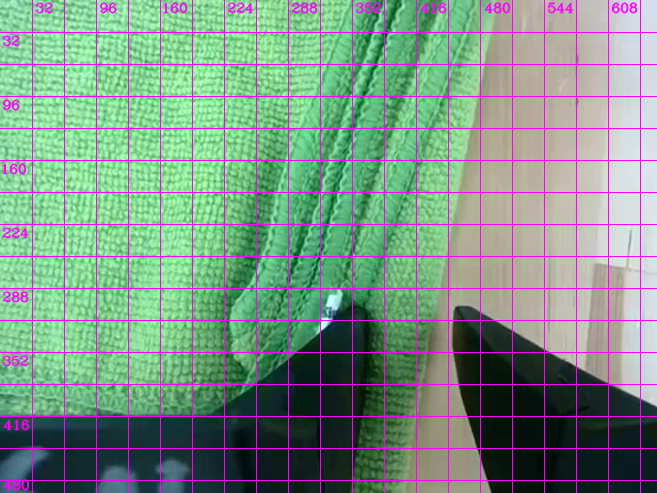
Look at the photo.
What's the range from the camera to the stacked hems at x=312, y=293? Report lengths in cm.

Roughly 11 centimeters

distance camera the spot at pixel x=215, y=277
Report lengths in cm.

Roughly 11 centimeters

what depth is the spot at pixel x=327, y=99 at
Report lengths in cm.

Roughly 12 centimeters

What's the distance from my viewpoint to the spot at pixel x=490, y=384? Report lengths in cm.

Roughly 8 centimeters

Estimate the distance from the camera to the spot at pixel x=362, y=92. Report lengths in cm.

Roughly 12 centimeters

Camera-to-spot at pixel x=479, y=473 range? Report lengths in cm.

Roughly 10 centimeters

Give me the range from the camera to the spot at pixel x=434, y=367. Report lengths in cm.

Roughly 11 centimeters

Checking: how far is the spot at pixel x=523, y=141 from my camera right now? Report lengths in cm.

Roughly 11 centimeters

